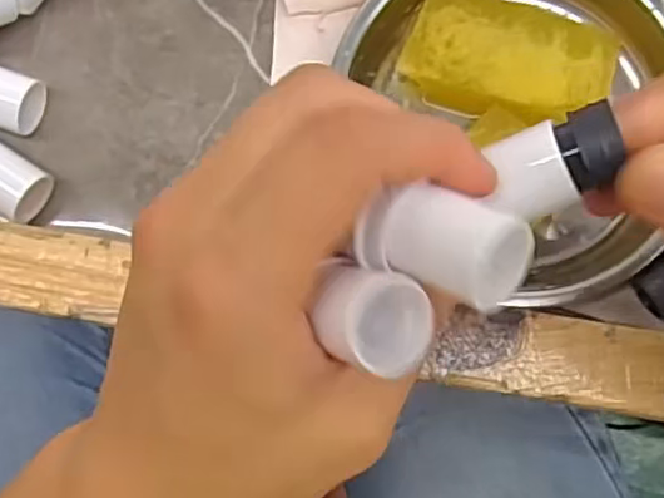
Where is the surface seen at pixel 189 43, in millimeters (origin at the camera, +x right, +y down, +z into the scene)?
(-55, -79, 296)

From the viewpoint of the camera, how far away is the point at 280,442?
0.17 metres

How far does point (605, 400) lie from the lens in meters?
0.26

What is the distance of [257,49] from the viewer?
0.969ft

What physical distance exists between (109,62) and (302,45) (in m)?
0.07

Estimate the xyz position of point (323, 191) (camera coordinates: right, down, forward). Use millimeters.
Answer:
(-2, -12, 155)

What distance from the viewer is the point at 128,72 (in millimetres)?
293

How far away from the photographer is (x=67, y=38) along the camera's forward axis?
0.964 feet

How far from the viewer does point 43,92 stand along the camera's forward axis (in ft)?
0.93

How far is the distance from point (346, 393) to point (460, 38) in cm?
15.9

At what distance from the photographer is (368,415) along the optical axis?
178 mm

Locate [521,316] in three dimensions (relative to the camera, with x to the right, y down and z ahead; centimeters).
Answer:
(6.4, 2.3, 26.4)

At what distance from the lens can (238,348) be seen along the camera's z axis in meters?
0.16

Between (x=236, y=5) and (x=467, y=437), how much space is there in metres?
0.23

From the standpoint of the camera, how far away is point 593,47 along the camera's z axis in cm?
28.4

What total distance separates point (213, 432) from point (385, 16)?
176 mm
